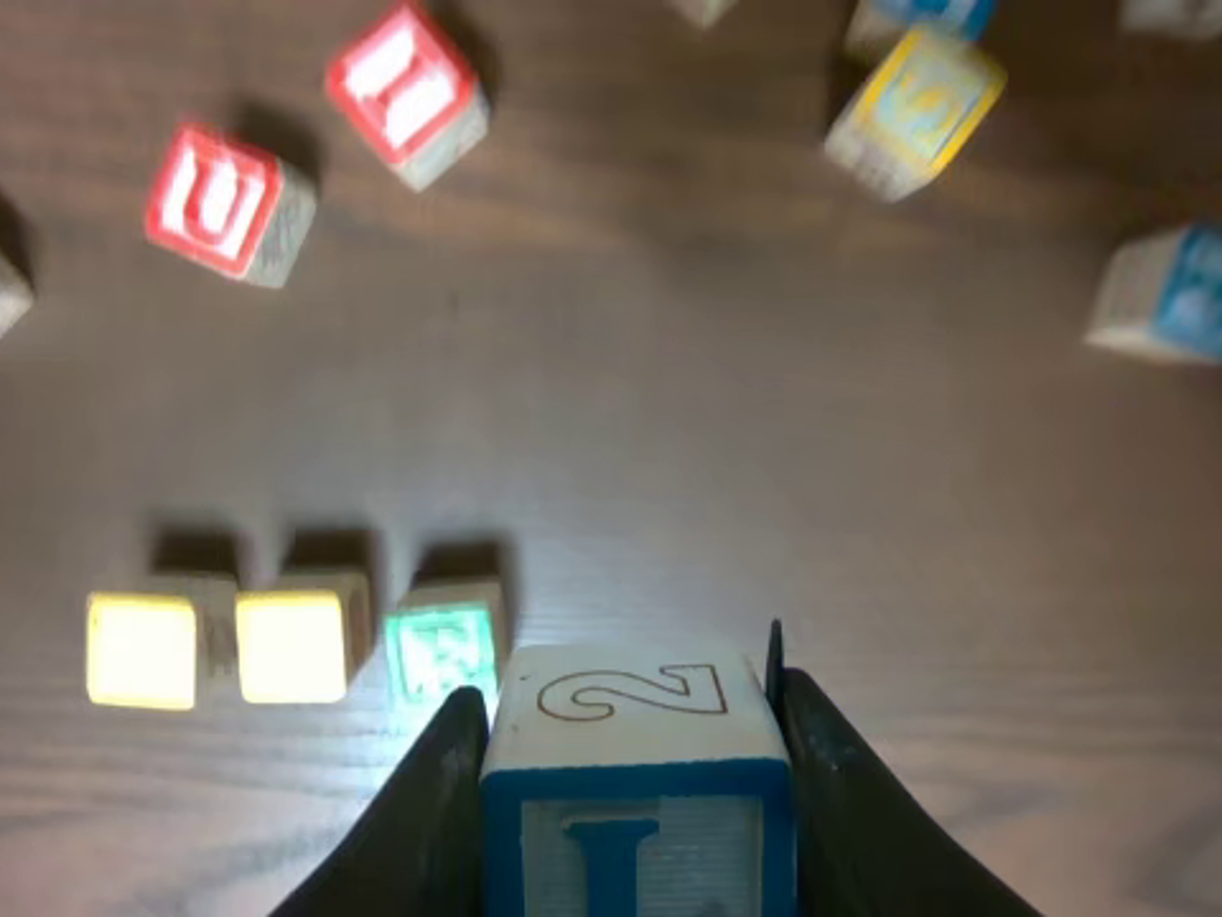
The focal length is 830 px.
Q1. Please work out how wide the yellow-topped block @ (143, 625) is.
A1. 3.0 centimetres

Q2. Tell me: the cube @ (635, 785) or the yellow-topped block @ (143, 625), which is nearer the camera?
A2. the cube

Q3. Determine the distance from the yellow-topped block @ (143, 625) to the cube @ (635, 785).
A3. 20.4 centimetres

